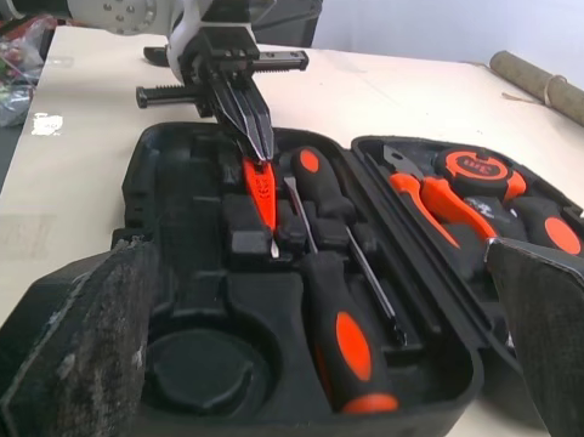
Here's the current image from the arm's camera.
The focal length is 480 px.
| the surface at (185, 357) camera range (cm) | 19 |
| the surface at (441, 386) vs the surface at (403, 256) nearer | surface at (441, 386) |
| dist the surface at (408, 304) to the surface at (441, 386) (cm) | 4 |
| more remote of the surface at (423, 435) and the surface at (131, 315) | surface at (423, 435) |
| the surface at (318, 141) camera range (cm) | 36 |
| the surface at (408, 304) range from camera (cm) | 23 |
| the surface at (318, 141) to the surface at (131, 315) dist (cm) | 29 |
